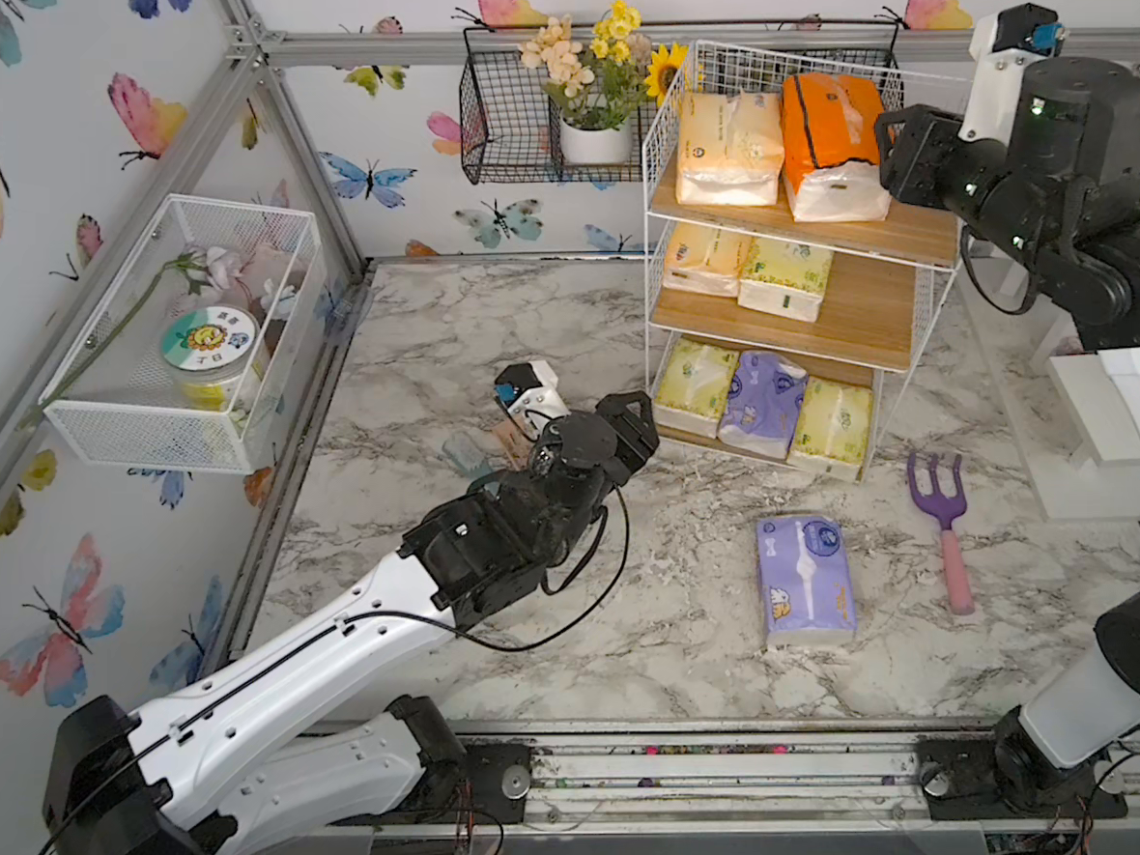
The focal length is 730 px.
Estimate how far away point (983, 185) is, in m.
0.493
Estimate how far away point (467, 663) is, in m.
0.833
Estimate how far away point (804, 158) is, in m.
0.664
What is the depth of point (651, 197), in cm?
71.5
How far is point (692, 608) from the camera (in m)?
0.873
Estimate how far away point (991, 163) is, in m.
0.493
